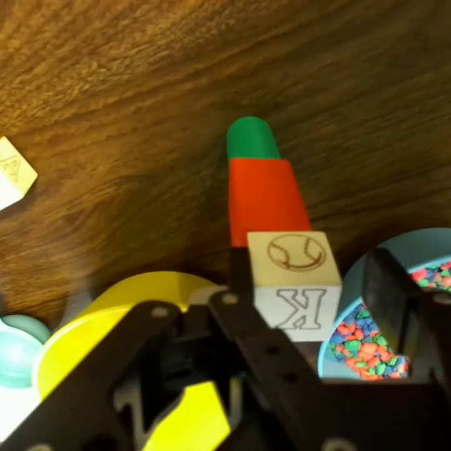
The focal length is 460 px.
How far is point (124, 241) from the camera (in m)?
0.327
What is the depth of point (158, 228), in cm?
32.1
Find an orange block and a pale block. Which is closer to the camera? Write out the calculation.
Orange block: pixel (265, 202), depth ≈ 19.2 cm
Pale block: pixel (293, 265), depth ≈ 15.7 cm
Comparison: 15.7 < 19.2
Closer: pale block
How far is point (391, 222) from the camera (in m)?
0.324
